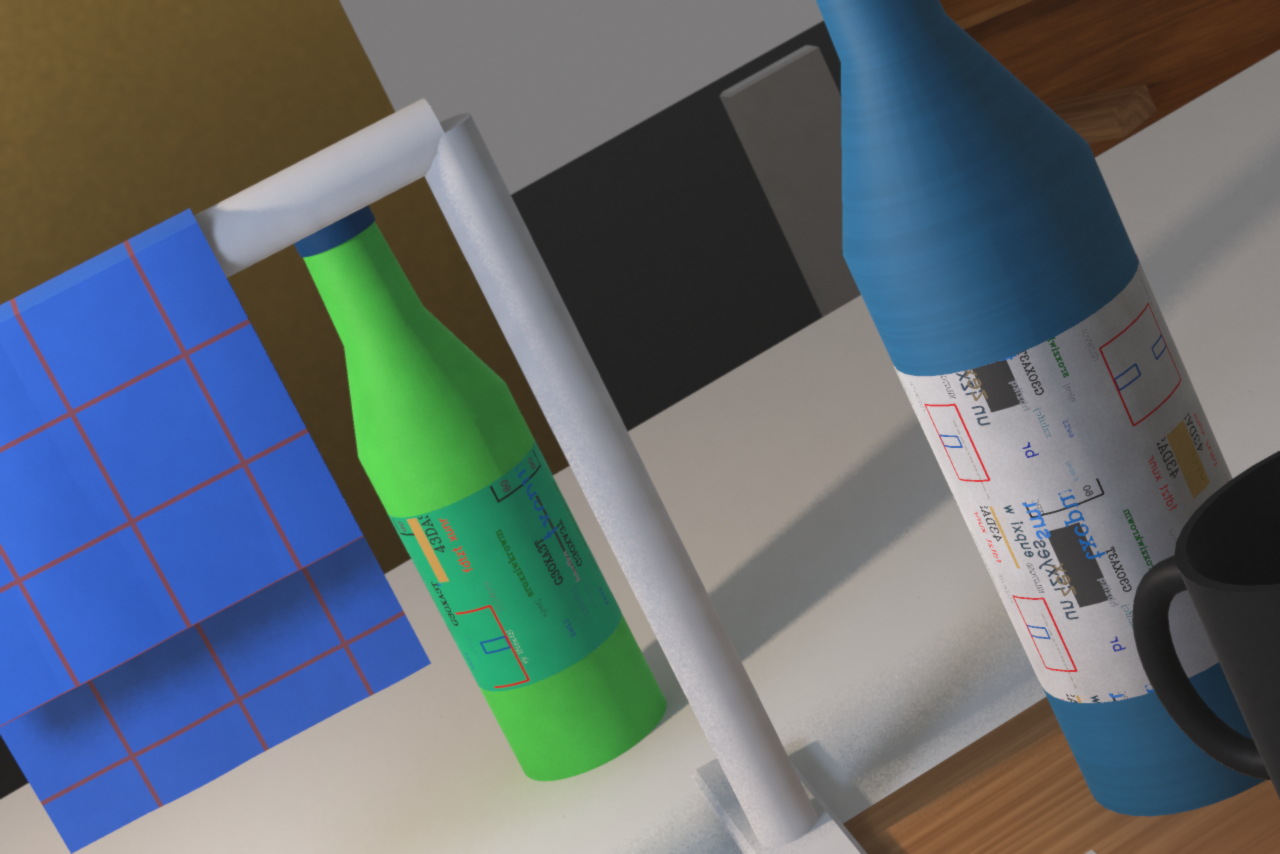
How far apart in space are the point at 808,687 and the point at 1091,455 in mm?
267

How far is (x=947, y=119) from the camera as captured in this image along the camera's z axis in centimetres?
81.2

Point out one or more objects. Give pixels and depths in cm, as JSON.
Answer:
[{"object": "bottle", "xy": [482, 518], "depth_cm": 106.3}]

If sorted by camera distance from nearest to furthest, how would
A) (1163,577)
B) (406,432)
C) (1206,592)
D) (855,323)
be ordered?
(1206,592) → (1163,577) → (406,432) → (855,323)

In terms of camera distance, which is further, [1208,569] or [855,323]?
[855,323]

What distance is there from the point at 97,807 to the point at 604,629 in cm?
23.9

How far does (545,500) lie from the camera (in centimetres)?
107.7

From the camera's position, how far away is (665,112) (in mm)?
5438

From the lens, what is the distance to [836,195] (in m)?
3.75

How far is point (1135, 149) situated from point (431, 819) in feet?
1.89

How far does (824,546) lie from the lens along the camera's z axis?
3.914ft

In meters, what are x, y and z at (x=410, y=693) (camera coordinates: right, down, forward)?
(-0.097, 0.112, 1.253)

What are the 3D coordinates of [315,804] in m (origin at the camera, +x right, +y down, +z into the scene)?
(-0.129, 0.150, 1.186)

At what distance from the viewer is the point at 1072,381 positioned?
82.3cm

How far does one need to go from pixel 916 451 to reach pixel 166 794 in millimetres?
433

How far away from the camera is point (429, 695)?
1.24 meters

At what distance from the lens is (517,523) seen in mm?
1068

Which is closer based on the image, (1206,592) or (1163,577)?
(1206,592)
